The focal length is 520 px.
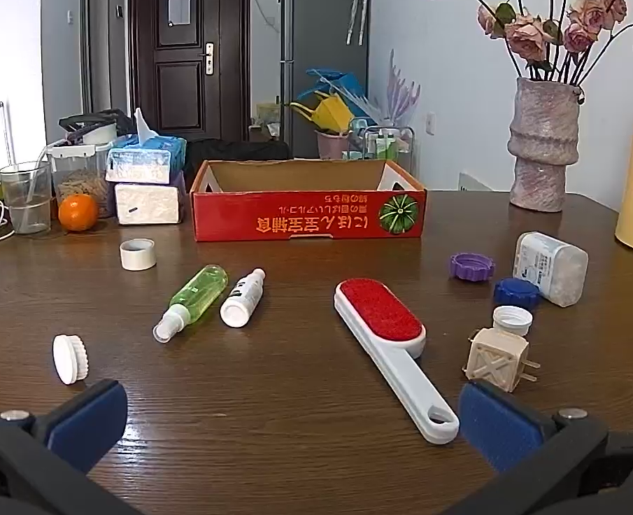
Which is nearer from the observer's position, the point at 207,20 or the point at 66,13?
the point at 66,13

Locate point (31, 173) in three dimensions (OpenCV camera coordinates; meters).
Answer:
(-0.431, -0.127, 0.702)

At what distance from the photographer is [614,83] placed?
99.9 cm

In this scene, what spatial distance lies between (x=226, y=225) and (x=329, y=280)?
7.21 inches

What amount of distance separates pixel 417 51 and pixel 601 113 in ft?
4.605

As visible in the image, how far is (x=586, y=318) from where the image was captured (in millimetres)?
520

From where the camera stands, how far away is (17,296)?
53.7 cm

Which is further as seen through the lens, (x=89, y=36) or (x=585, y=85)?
(x=89, y=36)

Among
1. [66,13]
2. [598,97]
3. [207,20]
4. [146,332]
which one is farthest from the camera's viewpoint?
[207,20]

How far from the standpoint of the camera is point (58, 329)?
0.474m

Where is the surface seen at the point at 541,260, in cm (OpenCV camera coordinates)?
(25.4, 0.4, 55.5)

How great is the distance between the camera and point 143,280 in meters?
0.593

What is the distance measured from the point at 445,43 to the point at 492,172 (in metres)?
0.675

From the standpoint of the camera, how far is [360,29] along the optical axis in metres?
3.160

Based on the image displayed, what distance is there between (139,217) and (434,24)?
179.8cm

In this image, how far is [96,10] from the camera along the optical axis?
374.4 cm

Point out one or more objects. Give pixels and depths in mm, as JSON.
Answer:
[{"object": "open red cardboard box", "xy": [308, 212], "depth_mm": 712}, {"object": "small white bottle", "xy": [243, 296], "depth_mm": 500}, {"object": "white ridged cap", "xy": [70, 359], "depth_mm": 379}, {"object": "green spray bottle", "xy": [191, 299], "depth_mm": 493}]

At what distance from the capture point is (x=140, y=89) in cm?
465.7
